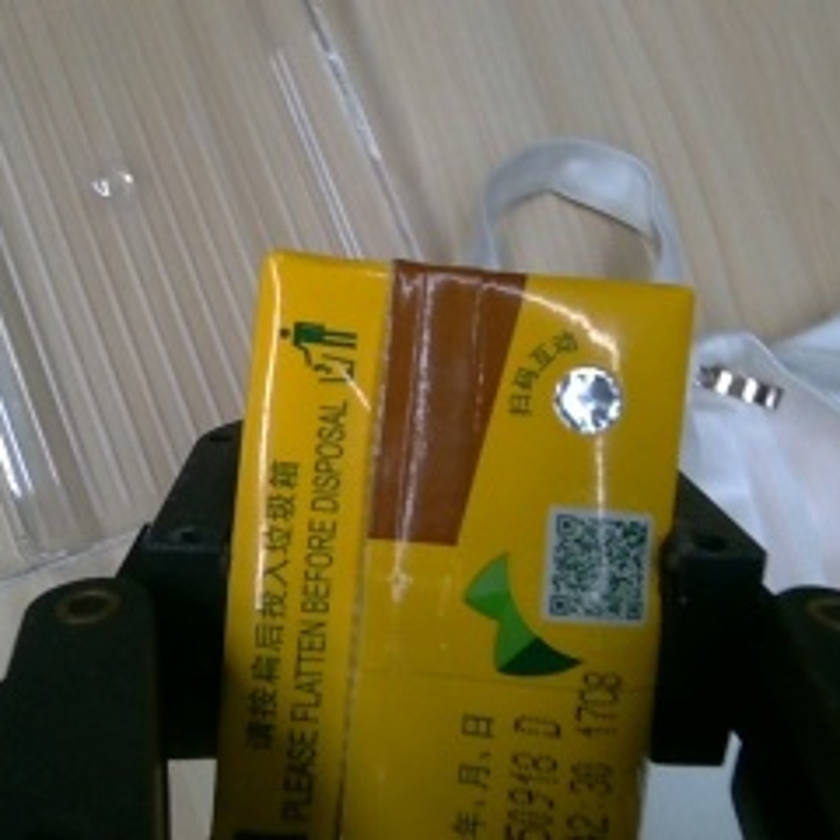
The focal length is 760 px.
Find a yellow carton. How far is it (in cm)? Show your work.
Pixel: (463, 414)
Edge pixels: (232, 543), (654, 580)
Size in pixels = √((654 - 232)² + (580 - 543)²) = 424 px
Actual size ≈ 4.1 cm
Depth = focal length × actual size / size in pixels = 760 × 4.1 / 424 = 7.3 cm
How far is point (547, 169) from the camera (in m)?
0.29
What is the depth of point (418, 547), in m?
0.07
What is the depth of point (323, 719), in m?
0.07
